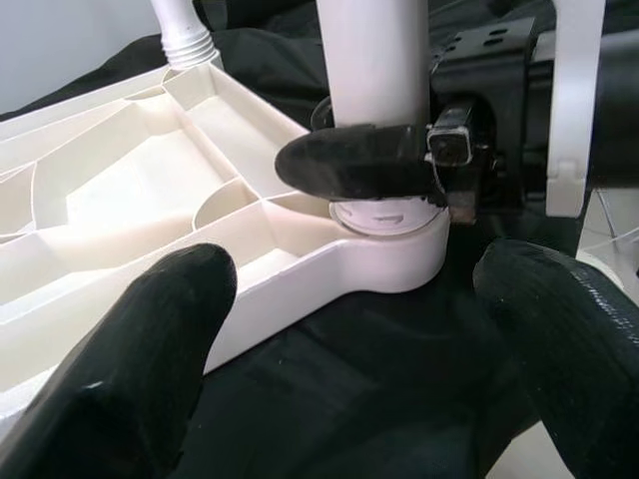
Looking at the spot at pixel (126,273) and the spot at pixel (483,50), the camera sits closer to the spot at pixel (483,50).
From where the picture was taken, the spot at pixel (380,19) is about nine centimetres away.
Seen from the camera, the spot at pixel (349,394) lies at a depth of twelve centimetres.
